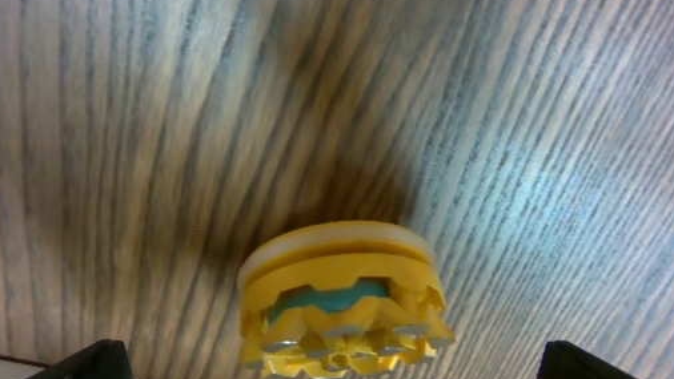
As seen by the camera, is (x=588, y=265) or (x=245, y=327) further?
(x=588, y=265)

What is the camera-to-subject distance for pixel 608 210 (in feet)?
0.430

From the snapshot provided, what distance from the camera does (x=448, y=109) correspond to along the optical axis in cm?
11.5

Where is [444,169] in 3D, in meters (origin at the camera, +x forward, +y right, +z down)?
(0.121, 0.030, -0.005)

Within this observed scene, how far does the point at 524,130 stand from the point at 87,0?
113mm

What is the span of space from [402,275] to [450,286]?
52 millimetres

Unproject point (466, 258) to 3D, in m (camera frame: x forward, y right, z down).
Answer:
(0.134, 0.040, 0.021)

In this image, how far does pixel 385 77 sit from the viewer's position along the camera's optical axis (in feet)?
0.363

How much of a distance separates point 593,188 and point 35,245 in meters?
0.162

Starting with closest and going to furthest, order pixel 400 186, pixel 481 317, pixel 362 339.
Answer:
pixel 362 339
pixel 400 186
pixel 481 317

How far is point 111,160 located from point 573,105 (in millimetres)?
124

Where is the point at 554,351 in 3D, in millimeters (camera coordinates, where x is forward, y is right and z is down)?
(88, 45, 34)

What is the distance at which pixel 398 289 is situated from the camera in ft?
0.296

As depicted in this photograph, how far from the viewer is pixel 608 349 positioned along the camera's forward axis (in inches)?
6.04

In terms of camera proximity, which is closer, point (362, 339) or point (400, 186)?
point (362, 339)

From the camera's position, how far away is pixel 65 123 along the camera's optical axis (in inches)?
4.26

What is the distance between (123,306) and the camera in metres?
0.130

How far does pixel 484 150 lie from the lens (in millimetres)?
120

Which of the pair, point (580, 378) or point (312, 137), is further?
point (312, 137)

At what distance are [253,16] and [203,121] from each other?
0.029 metres

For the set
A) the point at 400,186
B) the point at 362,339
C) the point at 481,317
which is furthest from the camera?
the point at 481,317

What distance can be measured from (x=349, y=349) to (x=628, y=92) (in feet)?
0.326

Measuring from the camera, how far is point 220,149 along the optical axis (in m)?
0.114
